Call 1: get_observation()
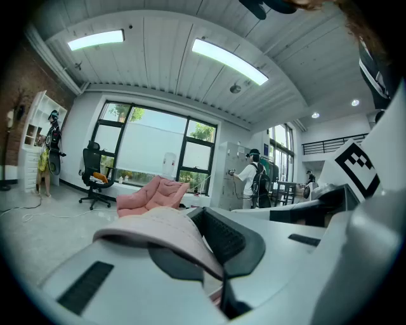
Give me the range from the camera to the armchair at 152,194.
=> Maybe 4.2 feet.
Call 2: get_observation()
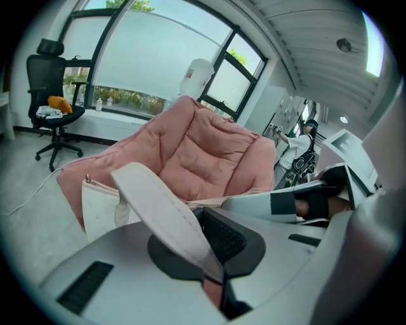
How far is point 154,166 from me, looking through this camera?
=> 1.4 feet or so.
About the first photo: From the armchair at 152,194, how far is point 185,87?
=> They're about 8.0 feet apart.
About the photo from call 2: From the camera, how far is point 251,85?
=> Close to 5.2 feet.
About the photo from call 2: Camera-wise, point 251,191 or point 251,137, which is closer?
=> Point 251,191 is closer to the camera.
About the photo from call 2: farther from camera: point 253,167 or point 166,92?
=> That's point 166,92.
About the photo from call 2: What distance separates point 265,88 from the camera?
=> Estimated at 4.6 feet.
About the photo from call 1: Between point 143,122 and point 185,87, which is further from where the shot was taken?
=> Point 143,122 is further away.
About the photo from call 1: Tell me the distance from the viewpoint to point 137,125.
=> 7.6 feet.
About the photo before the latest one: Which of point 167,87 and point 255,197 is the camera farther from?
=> The farther one is point 167,87.
